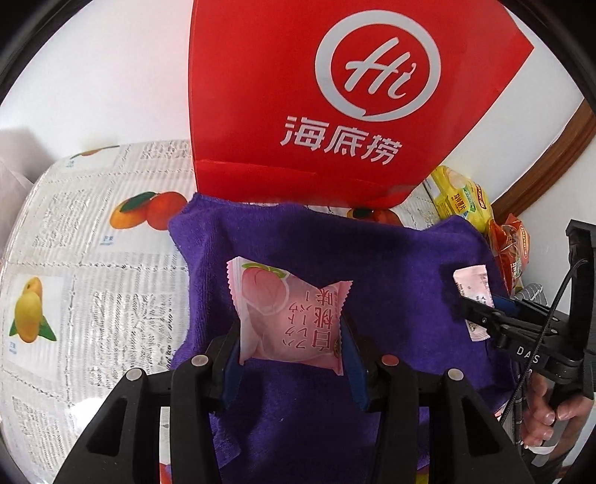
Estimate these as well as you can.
Operator: Is pixel (380, 400) or the red bag @ (283, 93) the nearer one? Use a full sentence.
Robot: Between pixel (380, 400) and the red bag @ (283, 93), the lens is nearest to pixel (380, 400).
Operator: What is the depth value of pixel (398, 210)? Use a full sentence.
Robot: From the viewpoint of this photo, pixel (398, 210) is 27.6 cm away.
Operator: Checking: how far is the red bag @ (283, 93) from pixel (398, 210)? Use a full sentence.
Robot: The segment joining the red bag @ (283, 93) and pixel (398, 210) has a length of 22.1 cm.
Operator: how far apart pixel (233, 242) and pixel (380, 400)
Use a full sentence.
Robot: From pixel (233, 242) to pixel (380, 400) it is 13.5 cm.
Operator: How far into the scene is pixel (233, 242), counting from the camera? Use a full sentence.
Robot: Pixel (233, 242) appears at a camera distance of 15.9 cm.
Operator: distance from pixel (288, 436) to pixel (400, 236)? Use a full sentence.
Robot: The vector from pixel (288, 436) to pixel (400, 236) has a length of 19.5 cm.
